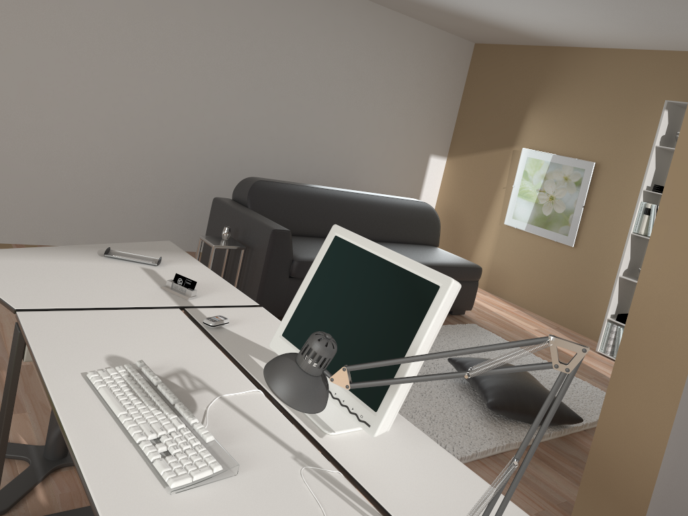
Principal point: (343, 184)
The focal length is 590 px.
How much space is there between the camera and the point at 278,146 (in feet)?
18.2

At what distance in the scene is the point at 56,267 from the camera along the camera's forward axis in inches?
82.0

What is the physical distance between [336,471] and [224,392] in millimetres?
373

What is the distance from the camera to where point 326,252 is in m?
1.64

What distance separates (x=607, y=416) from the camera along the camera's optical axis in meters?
2.28

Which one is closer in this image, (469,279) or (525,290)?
(469,279)

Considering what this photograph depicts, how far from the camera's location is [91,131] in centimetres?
453

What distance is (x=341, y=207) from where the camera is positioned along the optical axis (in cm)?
491

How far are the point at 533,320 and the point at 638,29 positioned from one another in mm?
2708

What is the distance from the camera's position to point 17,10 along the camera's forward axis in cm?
408

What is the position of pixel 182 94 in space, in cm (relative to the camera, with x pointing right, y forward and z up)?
(-134, 490, 75)

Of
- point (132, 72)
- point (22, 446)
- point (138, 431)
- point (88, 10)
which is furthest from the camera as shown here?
point (132, 72)

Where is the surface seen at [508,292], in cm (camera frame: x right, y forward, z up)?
(169, 607, -111)

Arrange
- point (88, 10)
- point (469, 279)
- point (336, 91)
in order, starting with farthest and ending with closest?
point (336, 91) → point (469, 279) → point (88, 10)

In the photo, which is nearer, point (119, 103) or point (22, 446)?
point (22, 446)

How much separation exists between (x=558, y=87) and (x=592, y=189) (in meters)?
1.09

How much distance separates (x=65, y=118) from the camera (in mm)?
4409

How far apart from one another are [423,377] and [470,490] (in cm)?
44

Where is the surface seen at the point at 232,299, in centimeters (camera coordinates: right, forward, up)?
(-41, 216, -42)

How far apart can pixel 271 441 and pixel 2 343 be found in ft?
7.19

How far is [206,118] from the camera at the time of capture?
200 inches

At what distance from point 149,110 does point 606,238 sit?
412cm

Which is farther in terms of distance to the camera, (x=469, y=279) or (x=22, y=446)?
(x=469, y=279)
